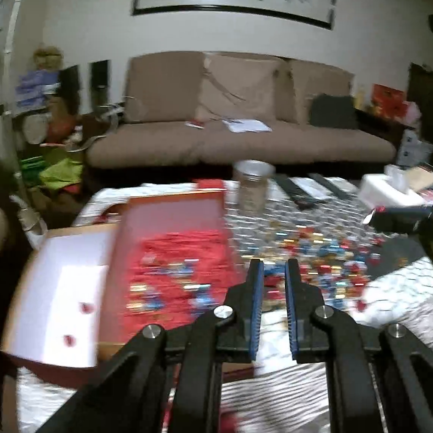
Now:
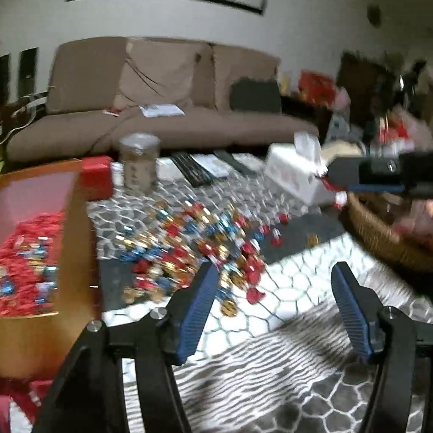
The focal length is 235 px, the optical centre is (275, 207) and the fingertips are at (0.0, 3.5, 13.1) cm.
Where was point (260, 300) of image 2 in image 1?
[364, 310]
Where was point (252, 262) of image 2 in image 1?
[360, 279]
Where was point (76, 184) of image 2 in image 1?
[220, 211]
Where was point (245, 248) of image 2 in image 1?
[354, 267]
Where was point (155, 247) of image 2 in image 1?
[281, 264]
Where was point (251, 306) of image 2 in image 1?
[358, 314]
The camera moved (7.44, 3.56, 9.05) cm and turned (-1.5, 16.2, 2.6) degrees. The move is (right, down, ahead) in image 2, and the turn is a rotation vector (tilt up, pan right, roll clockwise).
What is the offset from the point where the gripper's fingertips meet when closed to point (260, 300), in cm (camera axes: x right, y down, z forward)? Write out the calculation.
Match in image 1: (364, 310)
Lens distortion: too large to triangulate
Depth: about 29.1 cm
Right of the camera: about -2.0 cm
Down from the camera: about 12.2 cm
From the fingertips = (right, down, depth) - fingertips = (-2.0, 12.2, 29.1) - (0.0, 3.5, 13.1) = (-2.0, 8.7, 16.0) cm
Is that point where the fingertips would close? no
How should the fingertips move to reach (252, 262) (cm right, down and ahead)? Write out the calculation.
Match in image 1: (360, 279)
Lens distortion: too large to triangulate
Depth: about 32.6 cm
Right of the camera: about -3.3 cm
Down from the camera: about 7.8 cm
From the fingertips = (right, down, depth) - fingertips = (-3.3, 7.8, 32.6) - (0.0, 3.5, 13.1) = (-3.3, 4.3, 19.5) cm
Is that point where the fingertips would close? no
